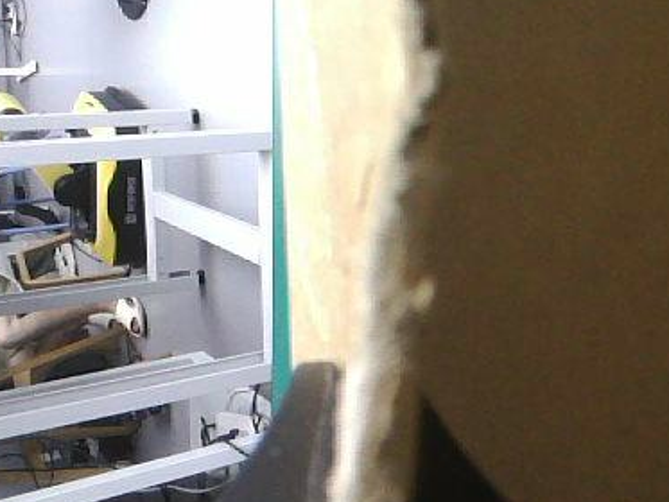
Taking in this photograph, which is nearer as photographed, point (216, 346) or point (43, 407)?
point (43, 407)

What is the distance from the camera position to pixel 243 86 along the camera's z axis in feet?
8.32

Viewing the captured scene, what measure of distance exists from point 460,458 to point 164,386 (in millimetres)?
1962

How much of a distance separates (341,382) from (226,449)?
1.98 metres

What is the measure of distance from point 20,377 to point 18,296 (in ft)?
1.06

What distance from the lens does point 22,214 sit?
3.68 metres

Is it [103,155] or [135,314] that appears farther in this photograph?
[135,314]

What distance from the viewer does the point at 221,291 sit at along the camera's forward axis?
266.8cm

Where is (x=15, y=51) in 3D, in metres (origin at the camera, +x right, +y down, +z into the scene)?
(-1.592, -1.001, 4.411)

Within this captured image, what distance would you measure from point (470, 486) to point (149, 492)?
2143 mm

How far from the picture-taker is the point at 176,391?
201.7cm

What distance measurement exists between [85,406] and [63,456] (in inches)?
64.65

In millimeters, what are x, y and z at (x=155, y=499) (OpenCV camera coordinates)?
(-415, 574, 2113)

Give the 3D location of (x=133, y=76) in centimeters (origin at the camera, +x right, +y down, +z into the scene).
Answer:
(-74.4, -64.9, 326.2)

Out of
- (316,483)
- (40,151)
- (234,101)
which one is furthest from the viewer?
(234,101)

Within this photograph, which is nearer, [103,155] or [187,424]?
[103,155]

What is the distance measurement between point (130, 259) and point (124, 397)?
4.042ft

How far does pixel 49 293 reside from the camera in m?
3.01

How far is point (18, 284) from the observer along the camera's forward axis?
3390mm

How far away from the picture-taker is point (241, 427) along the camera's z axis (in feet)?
7.46

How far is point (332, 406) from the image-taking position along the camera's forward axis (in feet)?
0.34

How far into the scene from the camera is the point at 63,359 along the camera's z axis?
3.24 m

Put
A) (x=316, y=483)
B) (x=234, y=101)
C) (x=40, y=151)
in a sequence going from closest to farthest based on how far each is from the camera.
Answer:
(x=316, y=483)
(x=40, y=151)
(x=234, y=101)
